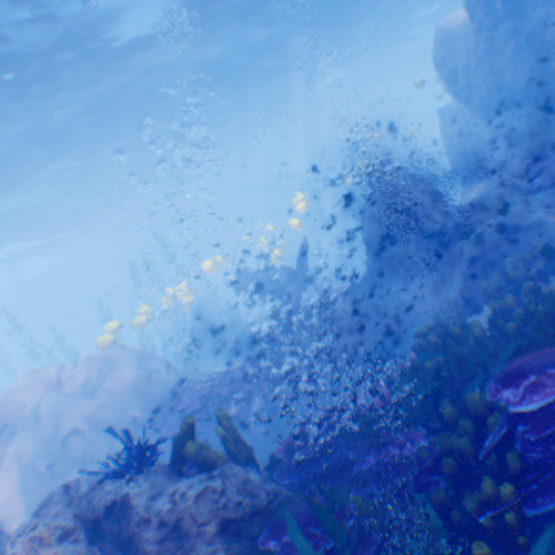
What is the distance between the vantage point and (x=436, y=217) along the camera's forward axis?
16.5 meters

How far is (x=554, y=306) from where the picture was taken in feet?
26.2

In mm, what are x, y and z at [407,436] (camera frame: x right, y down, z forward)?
(1294, 1495, 5985)

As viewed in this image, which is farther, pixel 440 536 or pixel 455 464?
pixel 455 464

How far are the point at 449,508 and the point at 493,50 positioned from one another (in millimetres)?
14847

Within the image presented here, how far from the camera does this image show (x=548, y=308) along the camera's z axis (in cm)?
796

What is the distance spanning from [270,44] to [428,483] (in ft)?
81.5

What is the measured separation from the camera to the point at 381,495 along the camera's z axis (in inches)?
243

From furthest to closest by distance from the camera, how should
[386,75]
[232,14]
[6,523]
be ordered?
[386,75], [232,14], [6,523]

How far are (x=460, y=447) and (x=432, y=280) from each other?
34.8 ft

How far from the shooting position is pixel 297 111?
45905mm

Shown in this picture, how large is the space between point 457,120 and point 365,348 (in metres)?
12.7

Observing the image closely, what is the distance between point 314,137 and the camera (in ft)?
163

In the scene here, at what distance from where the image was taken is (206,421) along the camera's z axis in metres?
16.1

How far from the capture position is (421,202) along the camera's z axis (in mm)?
16894

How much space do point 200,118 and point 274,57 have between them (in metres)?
6.88

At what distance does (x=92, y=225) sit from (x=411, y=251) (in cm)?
4069

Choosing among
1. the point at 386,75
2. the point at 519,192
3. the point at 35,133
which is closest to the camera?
the point at 519,192

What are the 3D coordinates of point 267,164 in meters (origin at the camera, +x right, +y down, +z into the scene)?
(-0.84, -13.04, 68.35)

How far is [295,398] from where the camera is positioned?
16.4m

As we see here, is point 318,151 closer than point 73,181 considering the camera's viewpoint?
No

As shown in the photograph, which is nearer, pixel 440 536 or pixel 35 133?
pixel 440 536

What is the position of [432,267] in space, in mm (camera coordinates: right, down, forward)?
(4197, -325, 15899)
